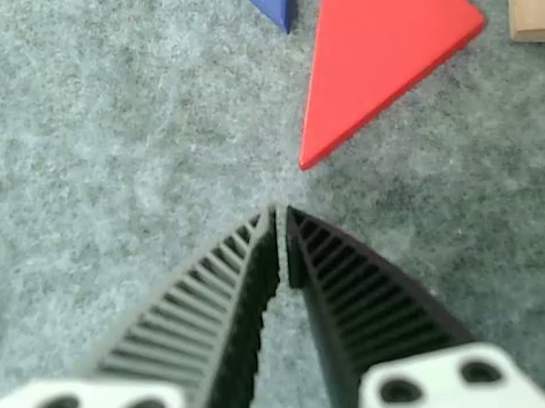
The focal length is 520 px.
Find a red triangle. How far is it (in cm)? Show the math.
Pixel: (394, 19)
Edges: (318, 24), (464, 43)
Apparent span = √((464 − 318)² + (43 − 24)²) = 147 px
Physical span ≈ 4.3 cm
Distance from the camera = focal length × physical span / apparent span = 520 × 4.3 / 147 = 15.2 cm
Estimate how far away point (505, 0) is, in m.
0.159
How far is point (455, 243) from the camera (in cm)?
14.4
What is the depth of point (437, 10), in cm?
15.1
